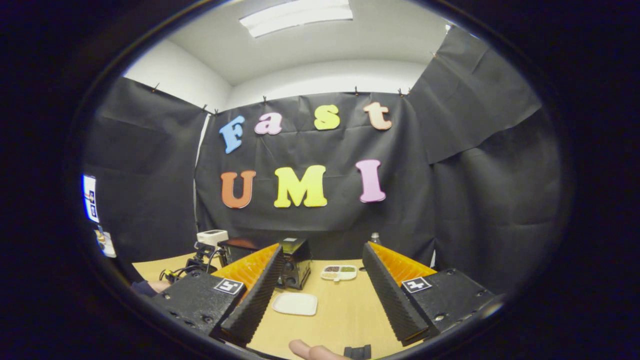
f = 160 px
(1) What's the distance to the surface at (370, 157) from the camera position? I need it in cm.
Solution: Approx. 100.9 centimeters
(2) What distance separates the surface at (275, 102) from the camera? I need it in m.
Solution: Approx. 1.218 meters
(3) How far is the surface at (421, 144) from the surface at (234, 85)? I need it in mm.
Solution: Approx. 2980 millimeters
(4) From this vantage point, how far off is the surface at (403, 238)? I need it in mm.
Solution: Approx. 855 millimeters
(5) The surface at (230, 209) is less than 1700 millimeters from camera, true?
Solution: Yep
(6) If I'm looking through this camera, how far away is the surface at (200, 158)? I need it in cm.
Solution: Approx. 113.8 centimeters
